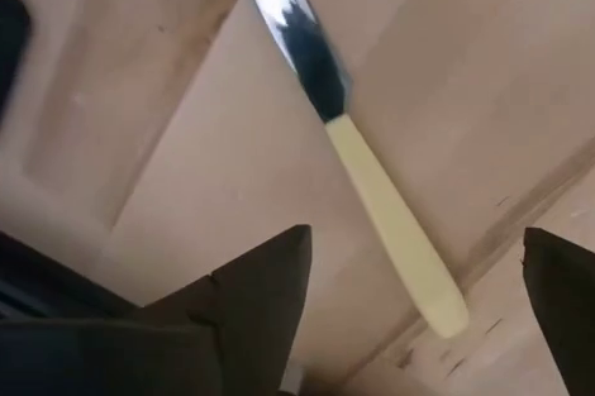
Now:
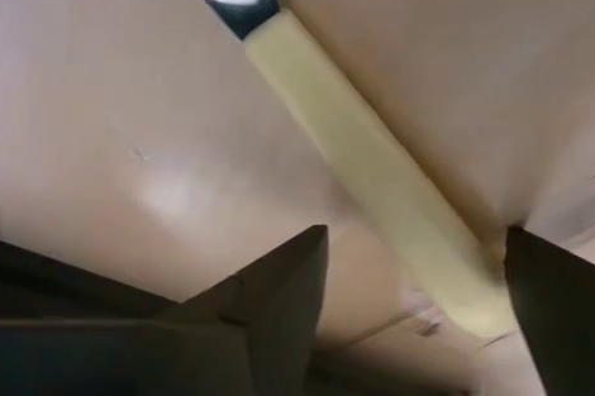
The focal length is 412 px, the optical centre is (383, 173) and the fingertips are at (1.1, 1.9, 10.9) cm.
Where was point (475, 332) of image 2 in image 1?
[443, 333]
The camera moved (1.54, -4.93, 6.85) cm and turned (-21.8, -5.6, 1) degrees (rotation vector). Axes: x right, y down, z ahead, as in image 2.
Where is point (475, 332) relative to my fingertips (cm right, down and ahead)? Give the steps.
Same point in image 1: (443, 333)
Lens distortion: small
With the camera's turn undone = (443, 333) rotated by (21.8, 5.6, -1) degrees = (481, 169)
Shift in y = 169 - 332 = -163 px
Pixels from centre = 169 - 173 = -4 px
Depth = (focal length * move down - pixels from centre * move ahead) / shift = (412 * (-4.93) - (-4) * 6.85) / (-163) = (-2031.16 - (-27.4)) / (-163) = -2003.76 / (-163) = 12.3 cm
Right of the camera = (x - centre x) * depth / focal length = (475 - 383) * 12.3 / 412 = 2.7 cm
Down from the camera = (y - centre y) * depth / focal length = (332 - 173) * 12.3 / 412 = 4.7 cm
Offset = (right, down, depth) - fingertips = (2.7, 4.7, 12.3) - (1.1, 1.9, 10.9) = (1.6, 2.8, 1.4) cm
Would closing now pinch that exact spot? no
